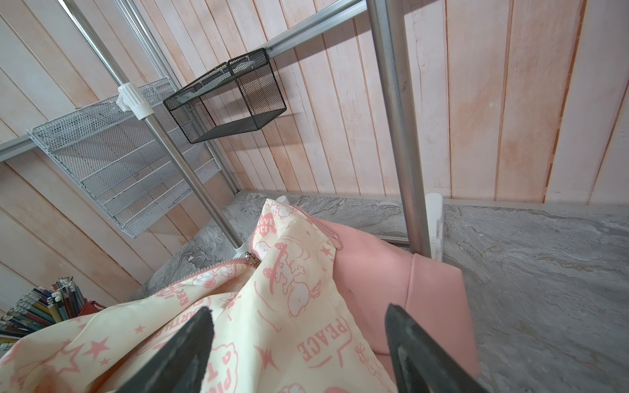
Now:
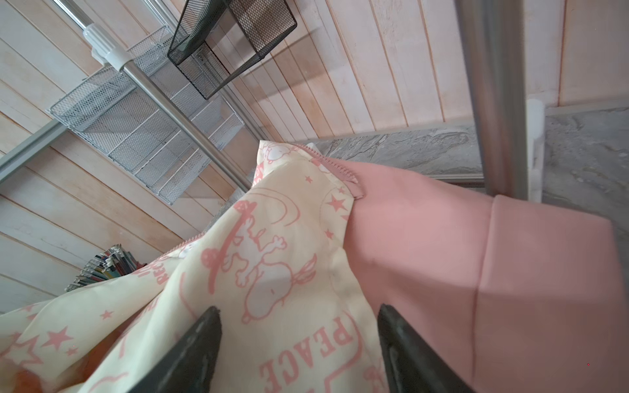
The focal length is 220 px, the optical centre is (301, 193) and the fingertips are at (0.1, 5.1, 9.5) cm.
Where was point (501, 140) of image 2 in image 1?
[416, 219]
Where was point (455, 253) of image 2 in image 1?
[395, 285]
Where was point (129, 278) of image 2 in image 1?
[157, 299]
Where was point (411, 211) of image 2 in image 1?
[372, 260]
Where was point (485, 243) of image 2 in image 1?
[409, 279]
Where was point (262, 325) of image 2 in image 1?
[296, 320]
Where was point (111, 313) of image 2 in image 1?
[143, 328]
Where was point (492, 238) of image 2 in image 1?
[413, 277]
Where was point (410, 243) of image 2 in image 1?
[372, 279]
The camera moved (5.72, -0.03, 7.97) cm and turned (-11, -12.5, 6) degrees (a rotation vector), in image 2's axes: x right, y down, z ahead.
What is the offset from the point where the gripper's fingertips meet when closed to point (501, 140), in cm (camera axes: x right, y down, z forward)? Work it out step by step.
In image 1: (416, 219)
Lens distortion: small, but non-square pixels can throw off triangulation
Depth by eye ≈ 12.8 cm
Right of the camera ≈ 11.7 cm
Down from the camera ≈ -2.9 cm
Offset = (right, down, depth) − fingertips = (11.7, -2.9, 12.8) − (0.1, 5.1, 9.5) = (11.6, -8.0, 3.3) cm
Would closing now pinch that exact spot? no
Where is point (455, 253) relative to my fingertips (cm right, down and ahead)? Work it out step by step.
In image 1: (395, 285)
Lens distortion: small, but non-square pixels can throw off triangulation
Depth by eye ≈ 11.8 cm
Right of the camera ≈ 8.3 cm
Down from the camera ≈ 3.0 cm
Offset = (right, down, depth) − fingertips = (8.3, 3.0, 11.8) − (0.1, 5.1, 9.5) = (8.2, -2.1, 2.3) cm
Would closing now pinch that exact spot? no
